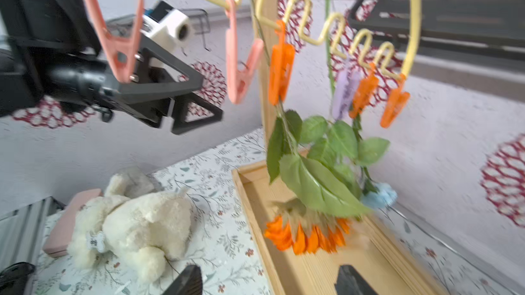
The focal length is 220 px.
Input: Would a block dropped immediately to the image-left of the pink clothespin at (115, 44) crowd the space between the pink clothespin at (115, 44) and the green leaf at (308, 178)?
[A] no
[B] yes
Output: [A]
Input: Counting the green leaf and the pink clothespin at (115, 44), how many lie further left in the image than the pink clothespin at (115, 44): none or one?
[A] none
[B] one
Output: [A]
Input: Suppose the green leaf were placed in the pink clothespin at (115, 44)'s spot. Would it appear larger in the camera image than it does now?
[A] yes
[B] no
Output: [A]
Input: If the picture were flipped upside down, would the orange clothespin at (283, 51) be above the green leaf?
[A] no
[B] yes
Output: [A]
